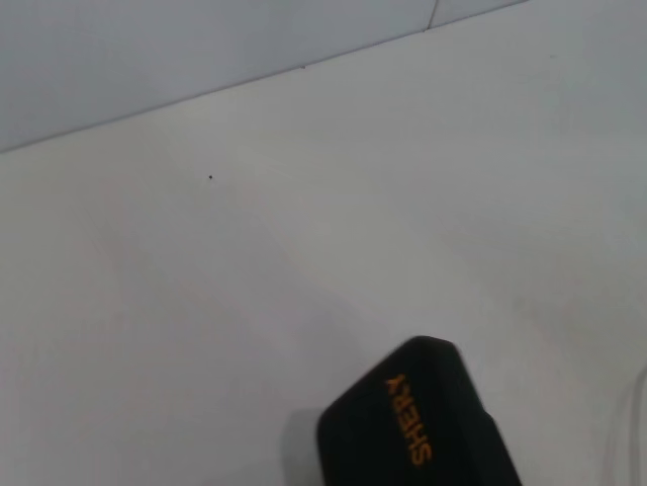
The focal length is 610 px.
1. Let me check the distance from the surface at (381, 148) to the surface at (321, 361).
Approximately 171 millimetres.
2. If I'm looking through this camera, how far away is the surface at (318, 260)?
334 millimetres from the camera.
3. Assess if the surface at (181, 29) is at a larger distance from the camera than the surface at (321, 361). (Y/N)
Y.
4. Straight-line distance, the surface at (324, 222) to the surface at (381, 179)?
Approximately 56 millimetres.
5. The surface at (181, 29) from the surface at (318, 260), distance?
Estimated: 153 millimetres.
